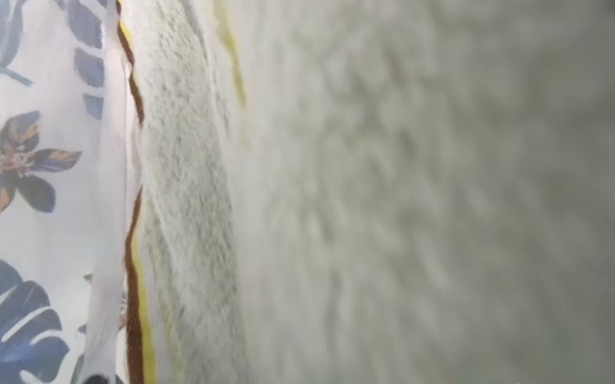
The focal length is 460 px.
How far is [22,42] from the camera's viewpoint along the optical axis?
0.422 metres

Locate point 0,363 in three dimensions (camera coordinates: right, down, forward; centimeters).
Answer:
(-35.8, 18.5, 51.8)

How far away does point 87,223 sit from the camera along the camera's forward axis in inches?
20.28

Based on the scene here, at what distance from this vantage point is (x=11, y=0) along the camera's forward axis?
1.330 feet

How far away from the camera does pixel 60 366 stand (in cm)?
55.8

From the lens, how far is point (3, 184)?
0.459 m

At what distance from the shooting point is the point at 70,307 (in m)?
0.538

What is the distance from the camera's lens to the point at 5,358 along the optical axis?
520 mm

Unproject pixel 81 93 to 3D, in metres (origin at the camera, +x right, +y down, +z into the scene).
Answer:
(-0.243, -0.099, 0.463)

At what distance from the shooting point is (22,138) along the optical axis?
45.3cm

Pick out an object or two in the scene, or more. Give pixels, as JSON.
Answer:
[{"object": "fluffy cream folded towel", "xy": [406, 166]}]
